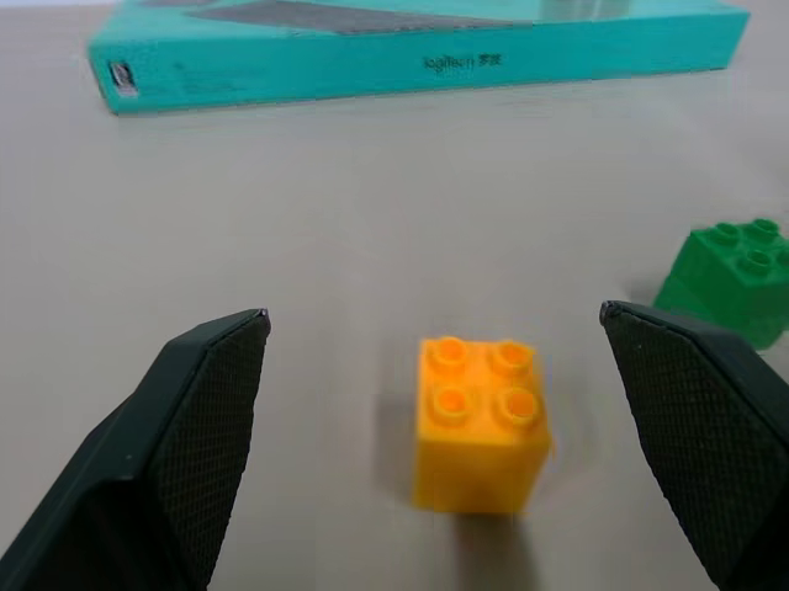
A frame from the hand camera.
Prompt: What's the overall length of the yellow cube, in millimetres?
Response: 41 mm

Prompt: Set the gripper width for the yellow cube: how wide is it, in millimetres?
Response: 27 mm

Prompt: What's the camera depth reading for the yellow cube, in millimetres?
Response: 100 mm

